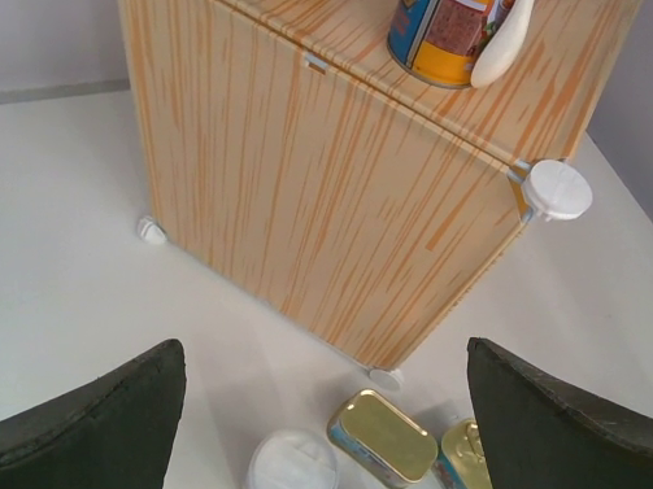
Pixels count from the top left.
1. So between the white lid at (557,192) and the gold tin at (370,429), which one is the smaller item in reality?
white lid
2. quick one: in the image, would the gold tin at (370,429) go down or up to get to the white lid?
up
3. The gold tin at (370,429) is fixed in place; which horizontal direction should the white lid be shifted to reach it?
left
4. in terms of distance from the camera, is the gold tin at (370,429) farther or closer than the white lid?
farther
